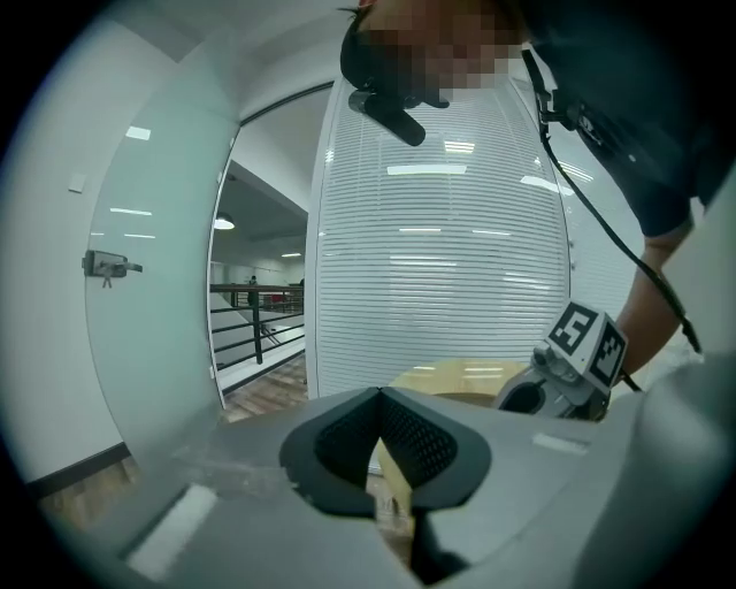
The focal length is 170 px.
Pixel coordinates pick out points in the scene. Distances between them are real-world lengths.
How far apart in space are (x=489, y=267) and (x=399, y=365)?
52.4cm

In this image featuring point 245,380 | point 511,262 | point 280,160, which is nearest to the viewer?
point 511,262

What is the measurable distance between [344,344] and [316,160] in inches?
33.48

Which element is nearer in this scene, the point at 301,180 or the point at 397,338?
the point at 397,338

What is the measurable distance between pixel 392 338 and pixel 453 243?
0.440m

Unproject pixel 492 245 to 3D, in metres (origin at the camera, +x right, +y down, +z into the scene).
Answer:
(0.466, -0.197, 0.573)

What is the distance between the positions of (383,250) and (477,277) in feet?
1.237

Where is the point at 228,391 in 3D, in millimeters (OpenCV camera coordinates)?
(-2066, 1374, 1905)

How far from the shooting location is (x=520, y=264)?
0.553 metres

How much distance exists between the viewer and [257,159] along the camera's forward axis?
141.6 centimetres

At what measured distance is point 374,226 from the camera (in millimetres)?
658

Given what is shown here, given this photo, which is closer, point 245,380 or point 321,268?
point 321,268

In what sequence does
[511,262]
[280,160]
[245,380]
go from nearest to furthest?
[511,262] < [280,160] < [245,380]

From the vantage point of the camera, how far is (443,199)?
1.961 feet

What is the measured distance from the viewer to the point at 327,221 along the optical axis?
69.0 centimetres

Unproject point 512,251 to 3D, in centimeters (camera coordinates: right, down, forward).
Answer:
(54.9, -17.8, 55.7)

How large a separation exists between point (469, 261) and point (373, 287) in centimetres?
38.4

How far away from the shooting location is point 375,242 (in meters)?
0.662

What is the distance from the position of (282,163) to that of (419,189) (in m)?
2.239

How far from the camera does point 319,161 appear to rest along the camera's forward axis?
66.5 centimetres

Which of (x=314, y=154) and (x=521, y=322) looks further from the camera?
(x=314, y=154)

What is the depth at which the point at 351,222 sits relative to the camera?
67.3 centimetres

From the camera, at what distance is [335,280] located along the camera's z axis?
703 mm
